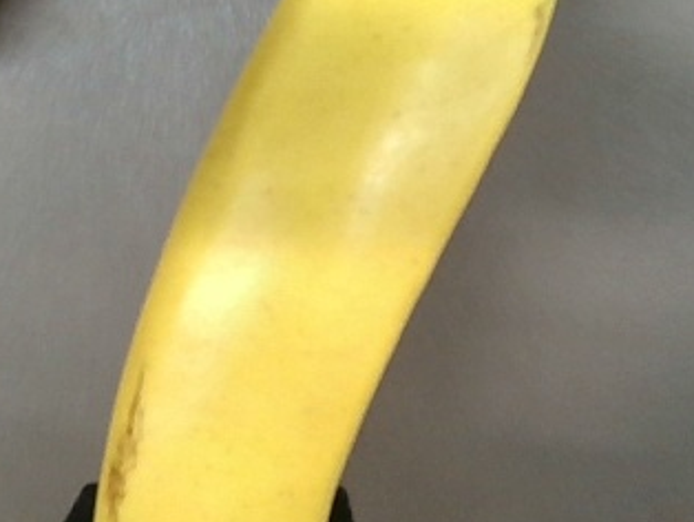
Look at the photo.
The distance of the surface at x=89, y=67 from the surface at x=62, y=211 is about 0.031 m.
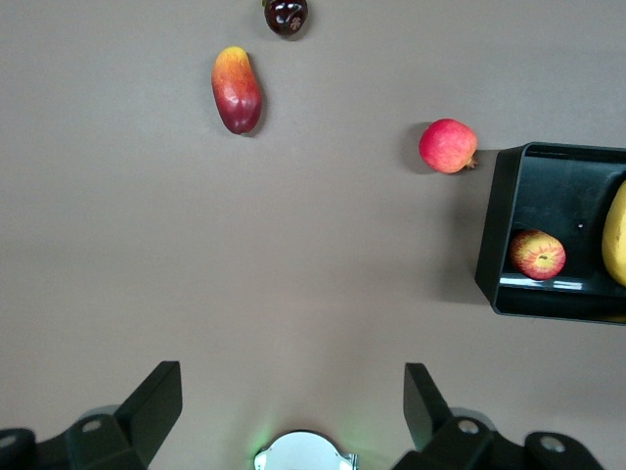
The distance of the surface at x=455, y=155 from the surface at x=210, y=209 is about 0.390 m.
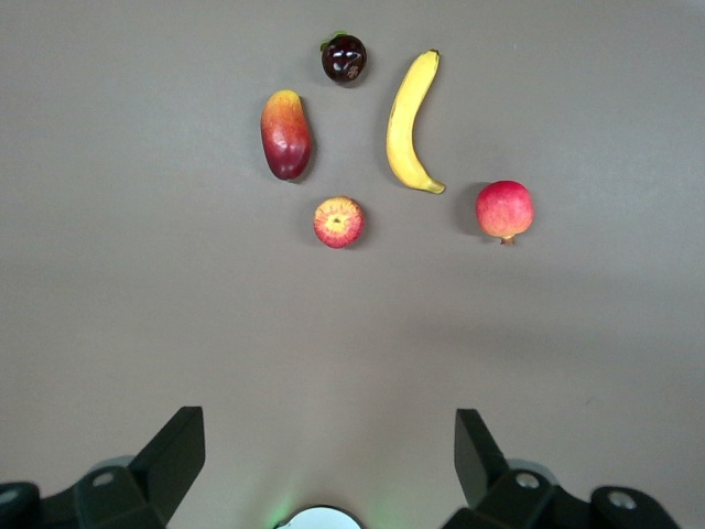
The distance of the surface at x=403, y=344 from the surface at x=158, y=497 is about 0.572 m.
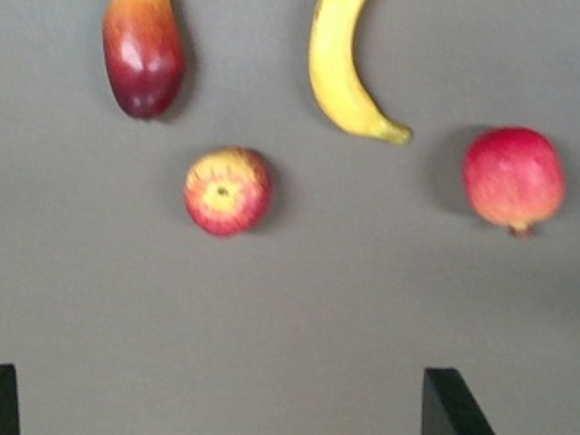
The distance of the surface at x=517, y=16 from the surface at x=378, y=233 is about 0.216 m.
